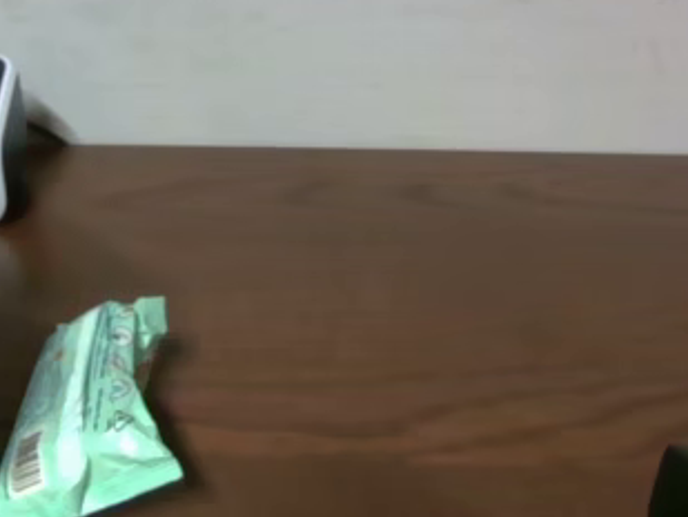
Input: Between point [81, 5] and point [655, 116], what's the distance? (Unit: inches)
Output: It's about 18.7 inches.
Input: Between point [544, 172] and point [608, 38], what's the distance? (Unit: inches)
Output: It's about 4.5 inches.
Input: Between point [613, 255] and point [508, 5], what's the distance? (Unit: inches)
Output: It's about 8.4 inches.
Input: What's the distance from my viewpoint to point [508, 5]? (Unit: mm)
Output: It's about 571 millimetres away.
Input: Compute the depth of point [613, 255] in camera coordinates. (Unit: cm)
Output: The camera is 49.0 centimetres from point [613, 255].
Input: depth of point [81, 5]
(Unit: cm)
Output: It's about 54.6 centimetres away.
